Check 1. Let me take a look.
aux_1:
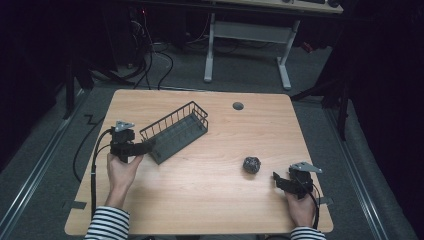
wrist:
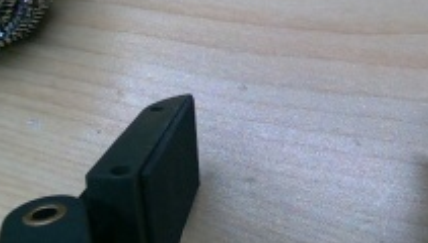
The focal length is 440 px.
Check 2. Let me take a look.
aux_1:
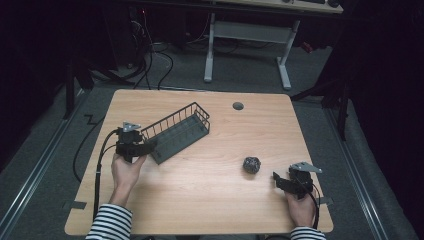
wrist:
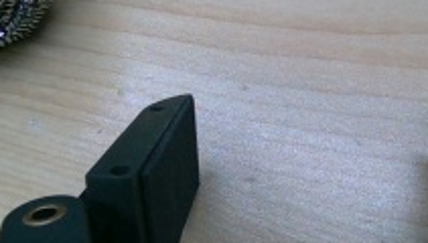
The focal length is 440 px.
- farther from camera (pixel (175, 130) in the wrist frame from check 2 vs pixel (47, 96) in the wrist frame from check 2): pixel (47, 96) in the wrist frame from check 2
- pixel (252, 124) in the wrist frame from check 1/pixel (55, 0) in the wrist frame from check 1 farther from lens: pixel (55, 0) in the wrist frame from check 1
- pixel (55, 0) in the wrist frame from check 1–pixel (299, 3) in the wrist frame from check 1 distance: 3 inches
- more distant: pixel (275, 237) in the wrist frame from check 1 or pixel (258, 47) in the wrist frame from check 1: pixel (258, 47) in the wrist frame from check 1
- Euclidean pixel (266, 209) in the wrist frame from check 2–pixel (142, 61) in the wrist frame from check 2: 2 inches
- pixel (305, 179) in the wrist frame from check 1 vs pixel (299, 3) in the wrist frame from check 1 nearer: pixel (305, 179) in the wrist frame from check 1
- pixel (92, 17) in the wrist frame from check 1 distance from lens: 5 inches
